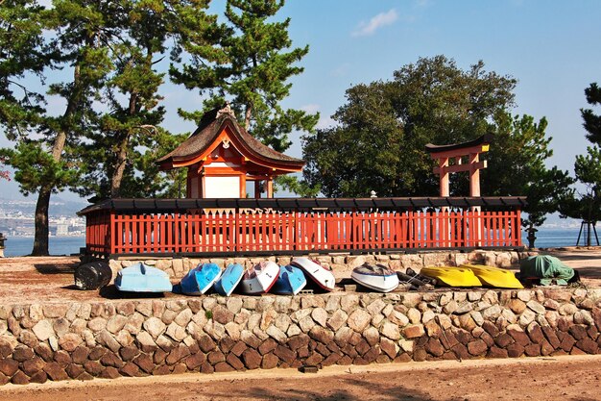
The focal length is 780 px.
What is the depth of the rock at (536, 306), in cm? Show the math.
Endpoints: (528, 301), (545, 313)
Actual size ≈ 39.9 cm
Size in the image = √((545 - 528)² + (313 - 301)²) = 21 px
Distance from the camera = focal length × actual size / size in the image = 780 × 39.9 / 21 = 1482.0 cm
